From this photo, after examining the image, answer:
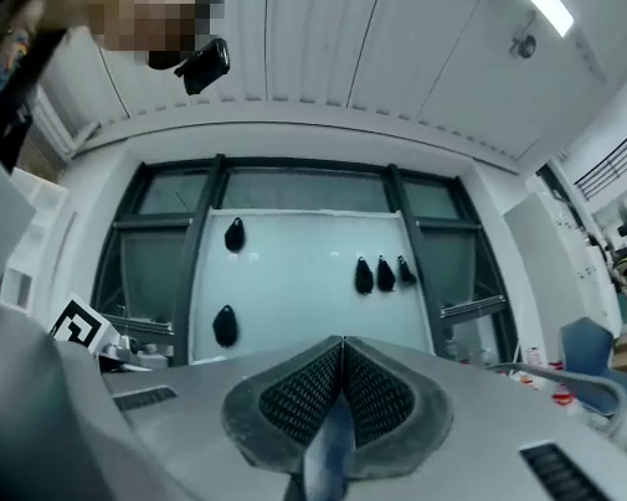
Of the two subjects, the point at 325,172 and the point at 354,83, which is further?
the point at 325,172

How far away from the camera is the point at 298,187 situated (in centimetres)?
170.3

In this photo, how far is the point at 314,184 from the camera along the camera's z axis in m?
1.733

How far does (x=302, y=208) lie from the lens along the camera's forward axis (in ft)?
5.252

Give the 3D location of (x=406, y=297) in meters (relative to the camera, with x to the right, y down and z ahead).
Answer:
(0.685, 0.355, 1.274)

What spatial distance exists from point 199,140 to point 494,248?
300.3 cm

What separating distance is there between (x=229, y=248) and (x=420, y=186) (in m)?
2.016

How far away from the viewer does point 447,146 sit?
152.5cm

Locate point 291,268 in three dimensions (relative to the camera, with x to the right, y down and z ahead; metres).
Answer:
(-0.159, 0.127, 1.334)

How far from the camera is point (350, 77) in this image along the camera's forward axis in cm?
120.3

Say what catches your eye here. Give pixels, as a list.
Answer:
- frosted glass wall (303,268)

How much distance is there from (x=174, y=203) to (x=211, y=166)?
0.517 metres

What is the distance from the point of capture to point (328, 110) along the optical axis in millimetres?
1472

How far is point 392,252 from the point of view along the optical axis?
1.421 m

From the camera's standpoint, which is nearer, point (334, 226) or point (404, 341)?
point (404, 341)

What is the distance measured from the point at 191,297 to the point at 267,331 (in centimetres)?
55.8

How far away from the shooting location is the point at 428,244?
1453mm
